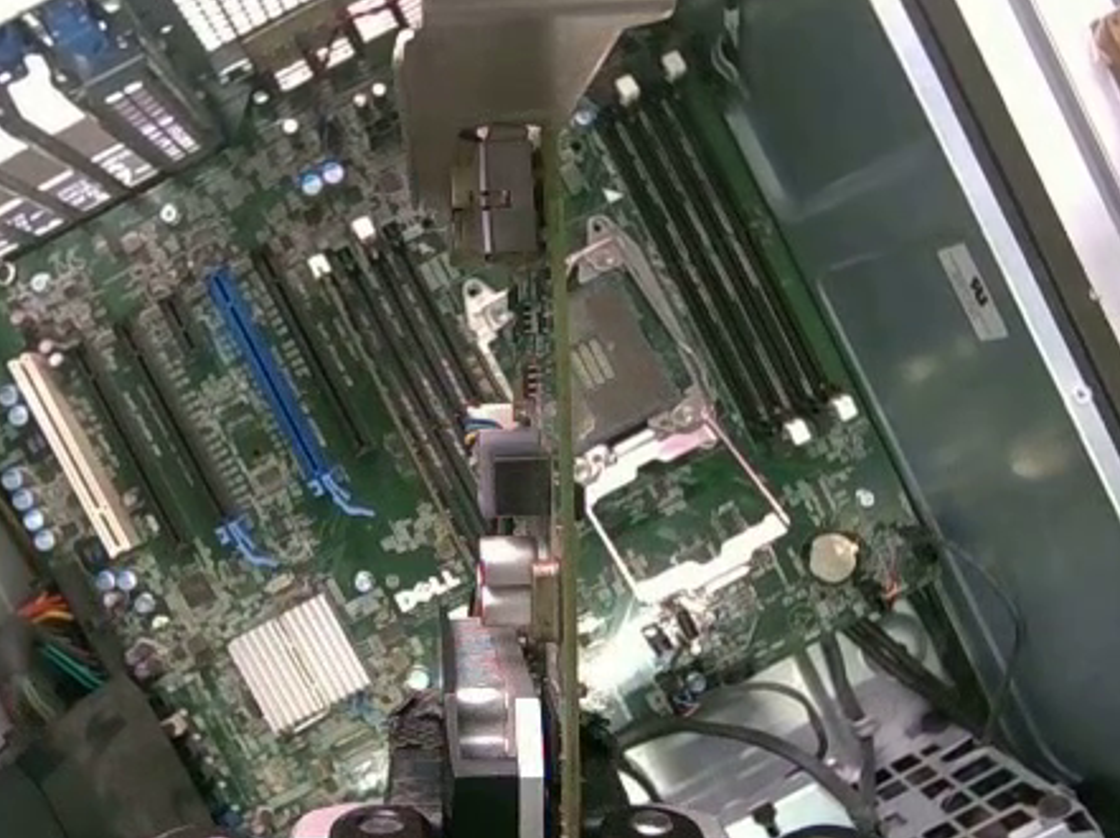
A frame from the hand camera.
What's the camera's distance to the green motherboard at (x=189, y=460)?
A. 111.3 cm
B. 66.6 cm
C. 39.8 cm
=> C
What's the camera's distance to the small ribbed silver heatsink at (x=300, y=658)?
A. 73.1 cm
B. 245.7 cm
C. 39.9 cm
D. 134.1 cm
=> C
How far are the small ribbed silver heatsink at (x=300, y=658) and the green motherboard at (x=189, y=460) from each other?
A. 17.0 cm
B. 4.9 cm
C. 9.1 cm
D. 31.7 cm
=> C
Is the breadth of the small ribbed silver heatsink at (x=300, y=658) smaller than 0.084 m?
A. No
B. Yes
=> B
